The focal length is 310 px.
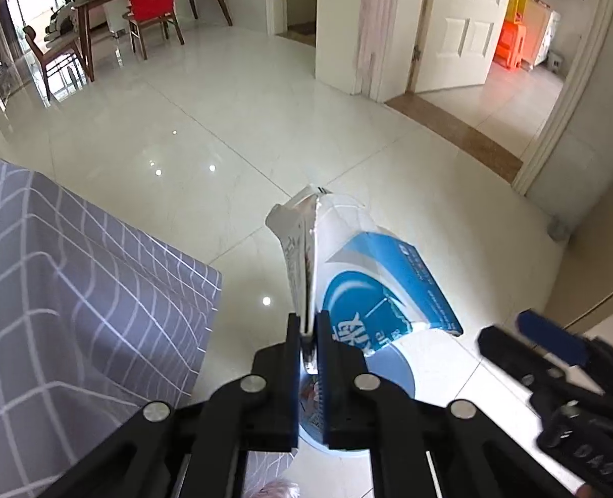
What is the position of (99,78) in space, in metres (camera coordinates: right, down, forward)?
(-1.849, -1.511, 1.987)

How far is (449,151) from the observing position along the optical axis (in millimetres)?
1321

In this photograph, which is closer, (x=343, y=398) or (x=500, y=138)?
(x=343, y=398)

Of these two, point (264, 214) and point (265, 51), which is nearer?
point (264, 214)

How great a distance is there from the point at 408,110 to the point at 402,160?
0.475 meters

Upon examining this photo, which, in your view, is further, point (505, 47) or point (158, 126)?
point (505, 47)

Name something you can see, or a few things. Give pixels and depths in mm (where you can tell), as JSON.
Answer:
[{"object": "crushed blue-and-white carton", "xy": [368, 280]}, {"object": "light blue bin", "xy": [396, 379]}, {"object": "grey checked cloth", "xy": [25, 300]}, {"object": "red-covered chair", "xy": [151, 2], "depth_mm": 1760}]

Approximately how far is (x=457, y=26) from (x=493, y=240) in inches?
52.98

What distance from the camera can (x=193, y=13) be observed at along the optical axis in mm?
2782

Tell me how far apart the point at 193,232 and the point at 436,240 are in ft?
2.777

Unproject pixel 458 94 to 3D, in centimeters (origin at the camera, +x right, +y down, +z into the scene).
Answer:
(101.7, -102.7, 170.9)

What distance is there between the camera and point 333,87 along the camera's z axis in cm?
163.9

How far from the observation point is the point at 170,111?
1.506 metres

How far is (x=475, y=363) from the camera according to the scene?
2.529ft

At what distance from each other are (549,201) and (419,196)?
66.5cm

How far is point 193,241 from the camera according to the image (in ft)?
3.293

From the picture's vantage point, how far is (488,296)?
2.933 ft

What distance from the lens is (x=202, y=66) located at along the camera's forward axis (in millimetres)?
1880
